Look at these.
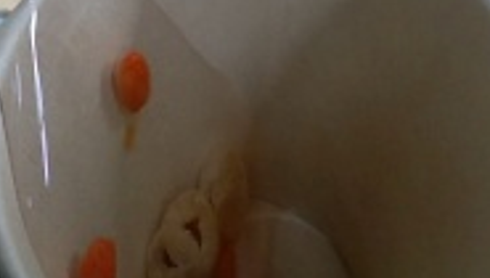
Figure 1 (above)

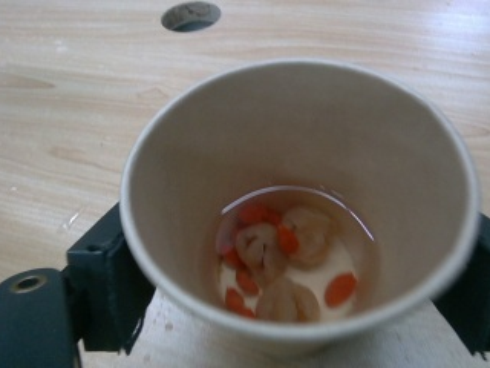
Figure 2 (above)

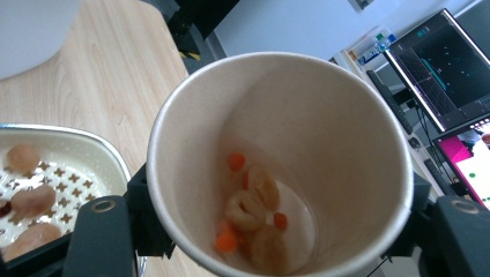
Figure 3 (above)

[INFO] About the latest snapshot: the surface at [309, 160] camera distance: 11.8 cm
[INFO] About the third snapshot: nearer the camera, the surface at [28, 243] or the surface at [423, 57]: the surface at [28, 243]
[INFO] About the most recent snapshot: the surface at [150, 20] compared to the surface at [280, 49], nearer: the surface at [150, 20]
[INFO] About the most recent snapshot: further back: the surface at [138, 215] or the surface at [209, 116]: the surface at [209, 116]
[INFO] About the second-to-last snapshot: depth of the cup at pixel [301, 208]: 13.4 cm
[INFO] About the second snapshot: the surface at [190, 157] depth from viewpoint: 9.2 cm
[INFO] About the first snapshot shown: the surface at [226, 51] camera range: 11.3 cm
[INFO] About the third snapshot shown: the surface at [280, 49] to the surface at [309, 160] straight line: 152.4 cm
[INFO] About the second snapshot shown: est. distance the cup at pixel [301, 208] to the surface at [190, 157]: 5.8 cm
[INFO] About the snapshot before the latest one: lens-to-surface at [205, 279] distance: 11.2 cm
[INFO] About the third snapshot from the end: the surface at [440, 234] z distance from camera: 9.5 cm
